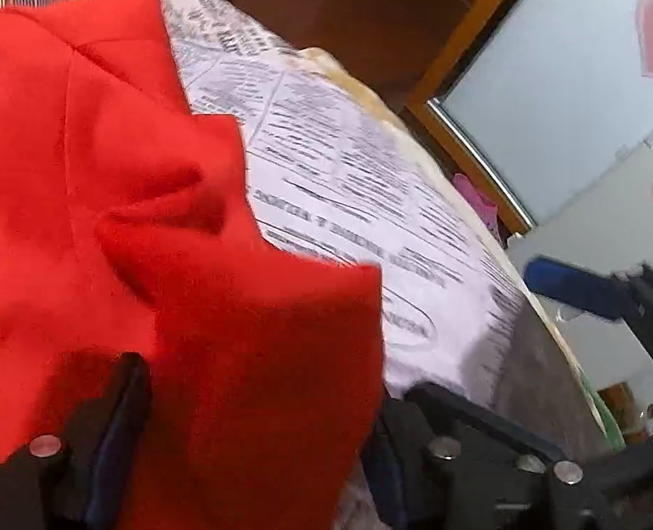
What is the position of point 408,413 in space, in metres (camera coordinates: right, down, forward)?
(0.020, 0.034, 0.094)

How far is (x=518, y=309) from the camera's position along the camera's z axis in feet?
0.75

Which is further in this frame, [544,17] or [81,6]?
[544,17]

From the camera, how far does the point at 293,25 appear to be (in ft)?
4.01

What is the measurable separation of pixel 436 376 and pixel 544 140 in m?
1.01

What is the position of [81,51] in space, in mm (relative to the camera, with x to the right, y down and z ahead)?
(-82, -75, 120)

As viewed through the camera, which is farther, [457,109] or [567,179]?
[457,109]

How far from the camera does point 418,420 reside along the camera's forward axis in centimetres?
9.2

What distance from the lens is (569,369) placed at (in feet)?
0.73

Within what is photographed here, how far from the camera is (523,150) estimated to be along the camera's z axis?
104.2 cm

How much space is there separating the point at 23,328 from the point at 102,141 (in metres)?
0.06

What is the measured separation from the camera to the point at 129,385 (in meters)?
0.09

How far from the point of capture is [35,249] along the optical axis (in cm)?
11.0

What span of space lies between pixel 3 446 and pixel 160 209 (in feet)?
0.27

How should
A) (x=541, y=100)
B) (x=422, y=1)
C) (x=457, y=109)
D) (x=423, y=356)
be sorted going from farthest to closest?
(x=422, y=1), (x=457, y=109), (x=541, y=100), (x=423, y=356)

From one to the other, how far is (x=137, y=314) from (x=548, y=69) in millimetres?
1080

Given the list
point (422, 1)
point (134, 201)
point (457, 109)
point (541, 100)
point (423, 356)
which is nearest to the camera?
point (134, 201)

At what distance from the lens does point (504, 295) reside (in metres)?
0.23

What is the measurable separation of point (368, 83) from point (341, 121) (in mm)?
1069

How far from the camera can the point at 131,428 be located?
85 millimetres

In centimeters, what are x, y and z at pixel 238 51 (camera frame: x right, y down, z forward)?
(-5.6, -14.9, 27.3)

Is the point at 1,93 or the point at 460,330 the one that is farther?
the point at 460,330

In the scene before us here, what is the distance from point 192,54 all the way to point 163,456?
25.6 centimetres
